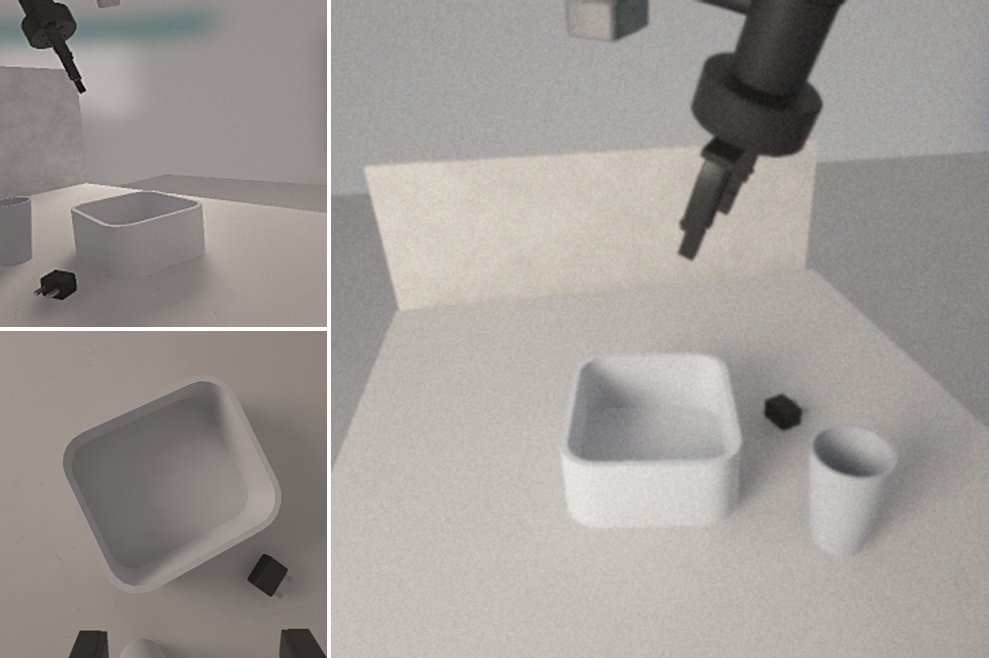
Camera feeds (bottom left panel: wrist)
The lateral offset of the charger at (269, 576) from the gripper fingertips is 4.3 in to the right.
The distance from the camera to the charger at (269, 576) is 15.9 in.
